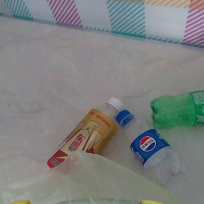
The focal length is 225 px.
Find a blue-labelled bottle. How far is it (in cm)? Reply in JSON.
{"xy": [152, 150], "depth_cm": 36.6}
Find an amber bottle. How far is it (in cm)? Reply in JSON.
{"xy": [84, 138], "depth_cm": 40.2}
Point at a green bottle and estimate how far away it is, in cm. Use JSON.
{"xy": [195, 108], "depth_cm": 37.2}
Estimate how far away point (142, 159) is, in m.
0.378
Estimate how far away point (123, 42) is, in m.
0.535
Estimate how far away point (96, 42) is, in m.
0.558
